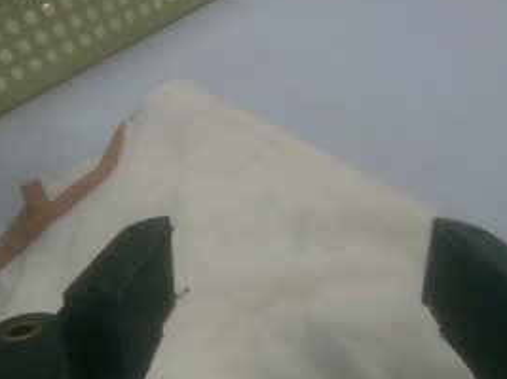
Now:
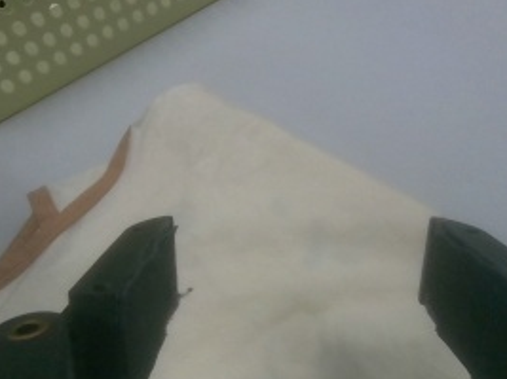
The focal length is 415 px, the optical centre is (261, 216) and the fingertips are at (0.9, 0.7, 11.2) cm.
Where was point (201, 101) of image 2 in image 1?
[192, 97]
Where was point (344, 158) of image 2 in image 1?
[333, 152]
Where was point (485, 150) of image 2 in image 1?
[472, 148]
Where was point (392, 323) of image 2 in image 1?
[376, 305]
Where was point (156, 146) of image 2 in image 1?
[149, 140]
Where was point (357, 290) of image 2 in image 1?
[344, 275]
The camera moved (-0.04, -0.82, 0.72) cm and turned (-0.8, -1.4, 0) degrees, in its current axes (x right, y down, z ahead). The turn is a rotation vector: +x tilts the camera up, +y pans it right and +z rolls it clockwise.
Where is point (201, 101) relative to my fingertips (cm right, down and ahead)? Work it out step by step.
In image 1: (192, 97)
Lens distortion: small, but the parallax is too slight for a reliable depth
Estimated depth ≈ 27.9 cm
Right of the camera = (x - centre x) * depth / focal length = (201 - 261) * 27.9 / 415 = -4.0 cm
Down from the camera = (y - centre y) * depth / focal length = (101 - 216) * 27.9 / 415 = -7.7 cm
Offset = (right, down, depth) - fingertips = (-4.0, -7.7, 27.9) - (0.9, 0.7, 11.2) = (-4.9, -8.4, 16.7) cm
Would closing now pinch that exact spot? no
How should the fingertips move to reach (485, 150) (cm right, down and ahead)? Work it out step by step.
In image 1: (472, 148)
Lens distortion: small
Corrected for the turn = (472, 148) rotated by (0.8, 1.4, 0) degrees = (485, 141)
Parallax in y = 141 - 150 = -9 px, too small to triangulate
Estimated depth ≈ 21.1 cm
Right of the camera = (x - centre x) * depth / focal length = (485 - 261) * 21.1 / 415 = 11.4 cm
Down from the camera = (y - centre y) * depth / focal length = (150 - 216) * 21.1 / 415 = -3.4 cm
Offset = (right, down, depth) - fingertips = (11.4, -3.4, 21.1) - (0.9, 0.7, 11.2) = (10.5, -4.1, 9.9) cm
Would closing now pinch that exact spot? no
